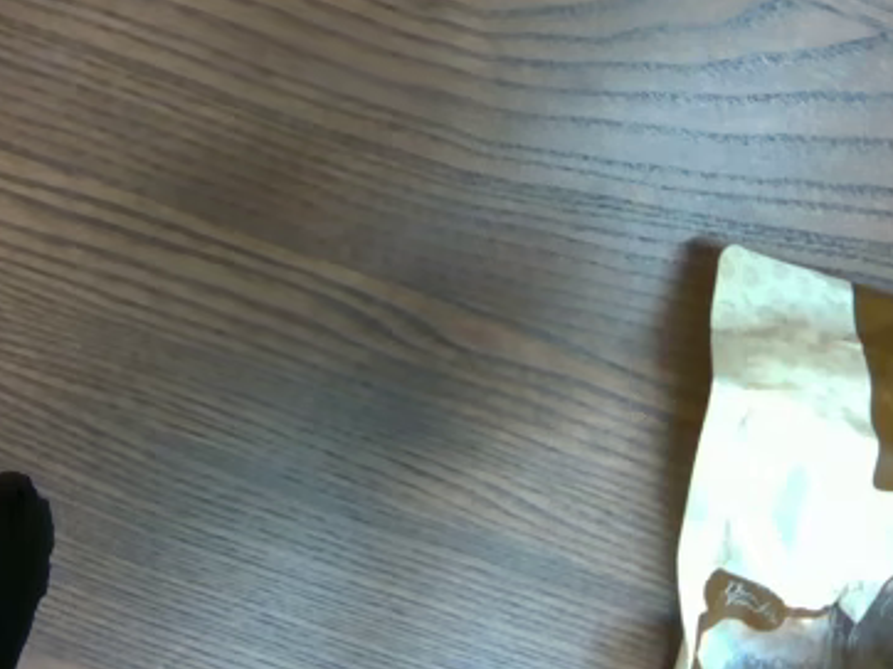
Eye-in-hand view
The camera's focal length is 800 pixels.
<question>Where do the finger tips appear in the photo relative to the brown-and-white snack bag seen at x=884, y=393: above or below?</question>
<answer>below</answer>
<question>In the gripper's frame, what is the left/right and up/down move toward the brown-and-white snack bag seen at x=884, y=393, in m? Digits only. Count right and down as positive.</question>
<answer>[+0.120, +0.071]</answer>
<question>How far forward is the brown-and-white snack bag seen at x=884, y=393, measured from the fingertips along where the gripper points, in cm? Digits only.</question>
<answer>11.8</answer>
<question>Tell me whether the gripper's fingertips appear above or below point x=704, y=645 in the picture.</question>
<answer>above</answer>
